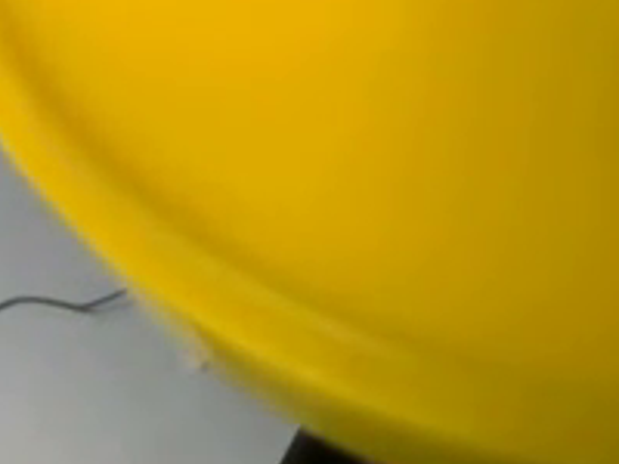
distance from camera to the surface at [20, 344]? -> It's roughly 155.2 cm from the lens.
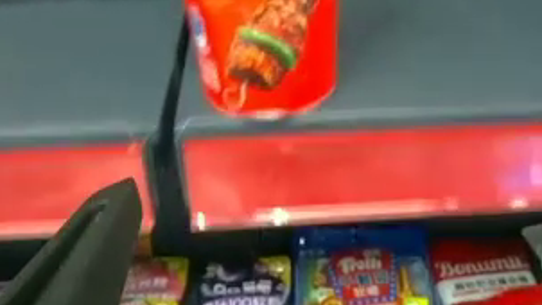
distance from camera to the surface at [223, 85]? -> It's roughly 26.6 cm from the lens.
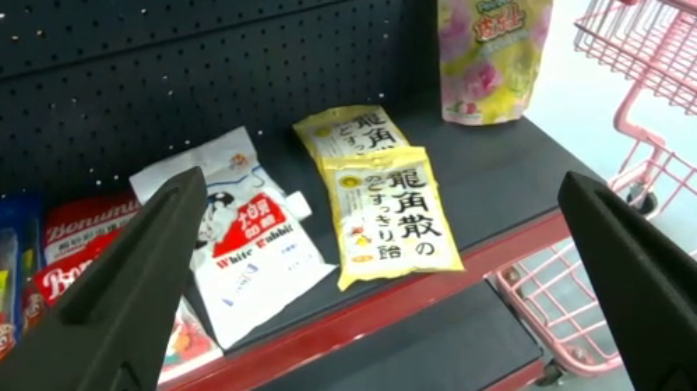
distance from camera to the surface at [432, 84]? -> It's roughly 70.1 cm from the lens.
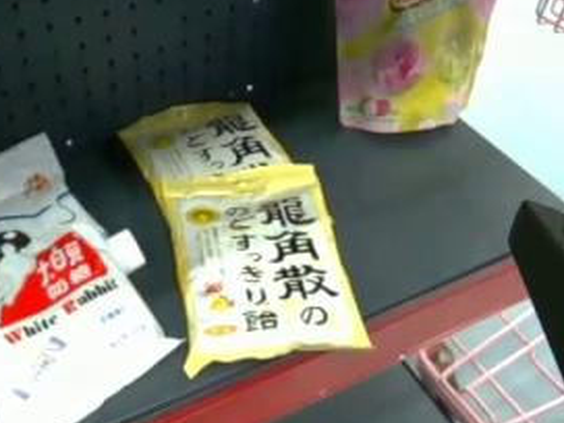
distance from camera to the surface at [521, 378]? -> It's roughly 111.2 cm from the lens.
